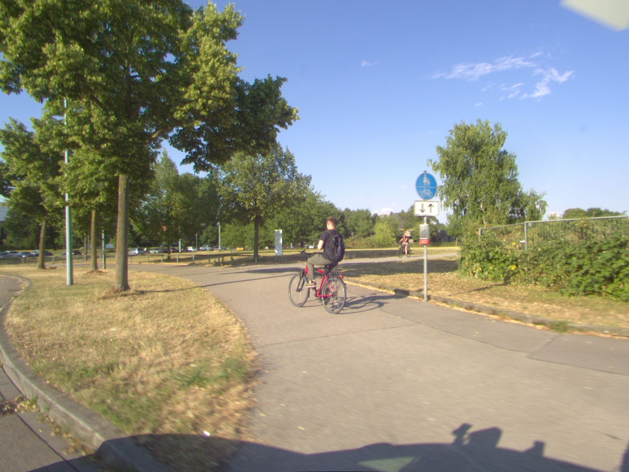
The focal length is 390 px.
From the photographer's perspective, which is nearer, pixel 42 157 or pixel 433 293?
pixel 433 293

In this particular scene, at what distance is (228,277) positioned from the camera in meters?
15.5

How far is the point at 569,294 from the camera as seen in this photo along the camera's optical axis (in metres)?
9.08

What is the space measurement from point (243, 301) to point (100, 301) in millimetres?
3696

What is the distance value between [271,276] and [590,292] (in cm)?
1081

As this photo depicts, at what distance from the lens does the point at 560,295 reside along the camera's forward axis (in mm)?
9176

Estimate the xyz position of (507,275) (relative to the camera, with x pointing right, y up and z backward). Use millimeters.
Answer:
(6275, -1215, -12157)

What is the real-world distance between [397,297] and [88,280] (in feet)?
46.0

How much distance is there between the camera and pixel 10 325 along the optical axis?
23.9ft

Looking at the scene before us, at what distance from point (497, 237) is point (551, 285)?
16.2ft

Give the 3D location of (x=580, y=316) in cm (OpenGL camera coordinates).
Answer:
(475, -138, -660)

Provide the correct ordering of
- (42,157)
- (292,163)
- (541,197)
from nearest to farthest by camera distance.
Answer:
1. (42,157)
2. (292,163)
3. (541,197)

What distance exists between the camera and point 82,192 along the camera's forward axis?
43.8 feet

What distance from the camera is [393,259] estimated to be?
1111 inches

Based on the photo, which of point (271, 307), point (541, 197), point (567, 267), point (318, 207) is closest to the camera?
point (271, 307)

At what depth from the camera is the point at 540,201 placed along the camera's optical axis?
3195 centimetres

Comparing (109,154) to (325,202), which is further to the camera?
(325,202)

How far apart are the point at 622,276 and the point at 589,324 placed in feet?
14.2

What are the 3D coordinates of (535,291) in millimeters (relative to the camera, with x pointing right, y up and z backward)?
(5842, -1400, -9825)

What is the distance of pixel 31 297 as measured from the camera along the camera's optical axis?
1112 cm

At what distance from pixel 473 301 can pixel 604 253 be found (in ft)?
13.4

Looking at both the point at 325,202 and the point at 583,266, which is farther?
the point at 325,202

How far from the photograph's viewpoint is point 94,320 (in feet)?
25.6
